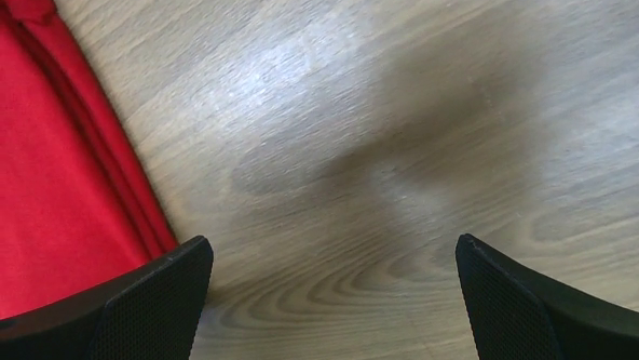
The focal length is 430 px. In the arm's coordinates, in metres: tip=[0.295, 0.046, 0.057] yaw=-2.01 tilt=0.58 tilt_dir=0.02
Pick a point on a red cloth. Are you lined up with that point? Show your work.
Red cloth: pixel (84, 222)
Spot straight below the gripper: (361, 199)
Offset right in the picture: about -0.145 m
Offset up in the picture: about -0.020 m
Picture right, in the arm's axes = (cos(yaw), sin(yaw)) = (cos(-2.01), sin(-2.01)) = (-0.425, -0.905)
Picture up, in the arm's axes = (-sin(yaw), cos(yaw)) = (0.905, -0.425)
Move = offset right * picture right + offset up * picture up = -0.145 * (-0.425, -0.905) + (-0.020) * (0.905, -0.425) = (0.044, 0.140) m
New position = tip + move = (0.295, 0.046) + (0.044, 0.140) = (0.339, 0.186) m
Length of the move = sqrt(0.044^2 + 0.140^2) = 0.147 m
Lined up (within 0.02 m)? 0.147 >= 0.02, so no
